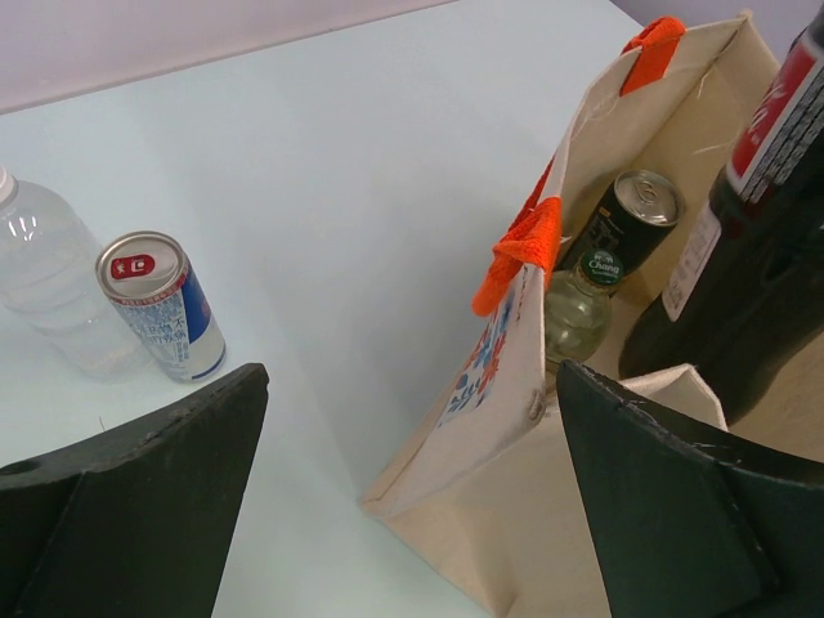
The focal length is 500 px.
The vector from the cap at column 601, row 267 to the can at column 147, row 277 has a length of 27.5 cm.
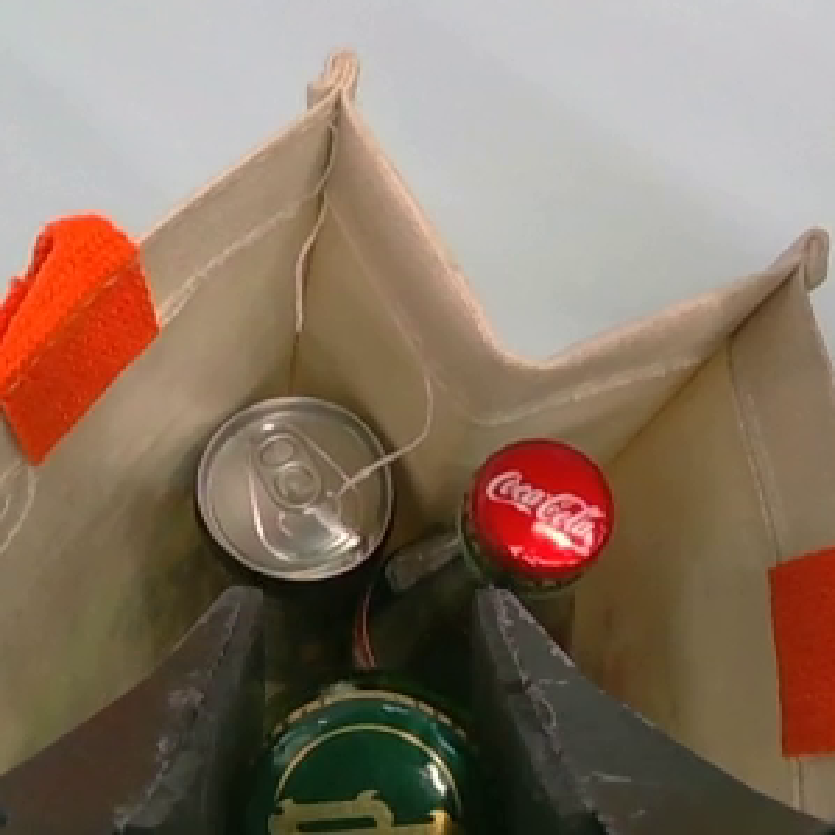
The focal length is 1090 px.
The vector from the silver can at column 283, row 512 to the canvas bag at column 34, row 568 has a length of 7.7 cm.
